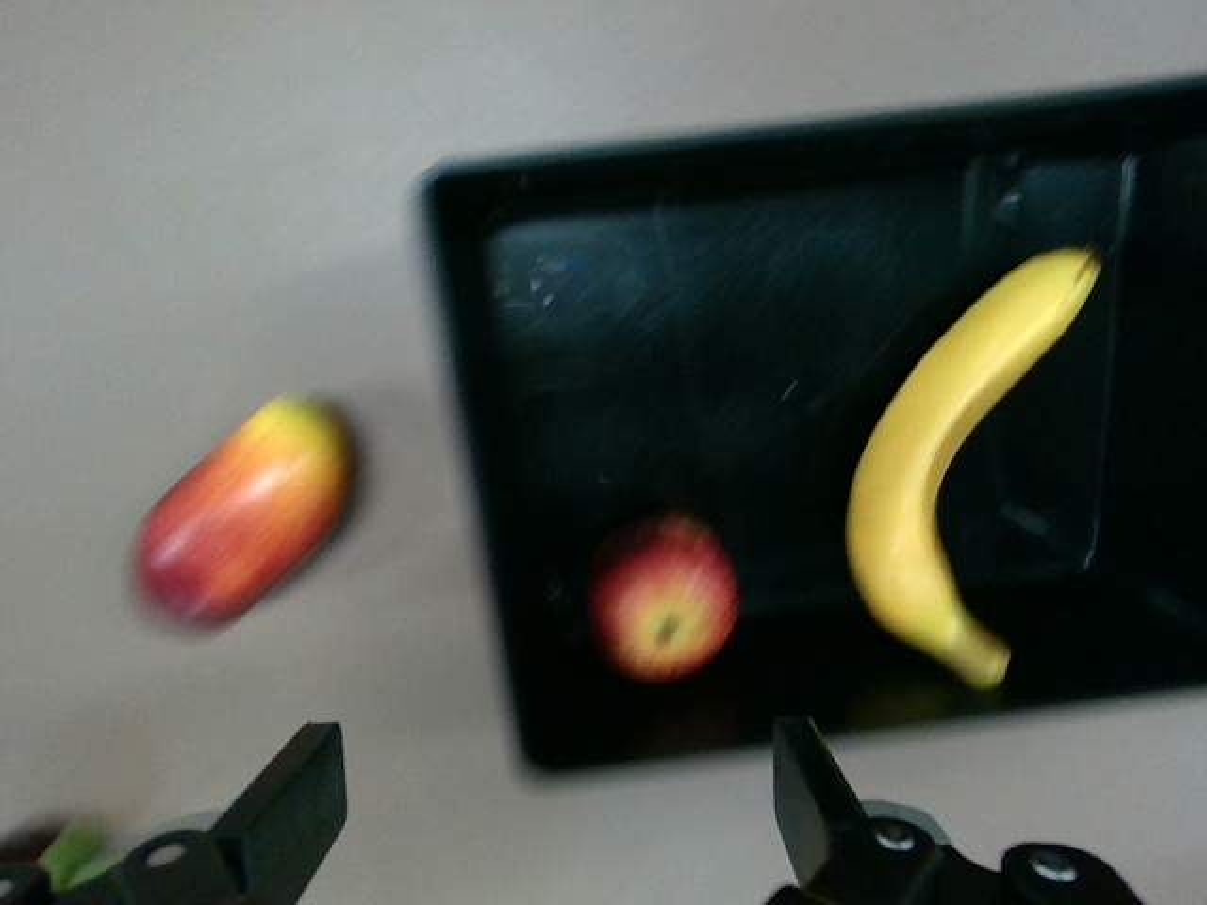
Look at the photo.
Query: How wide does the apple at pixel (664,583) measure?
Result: 0.069 m.
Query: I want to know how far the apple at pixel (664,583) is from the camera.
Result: 0.321 m.
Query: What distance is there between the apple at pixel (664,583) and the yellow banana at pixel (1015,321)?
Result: 0.193 m.
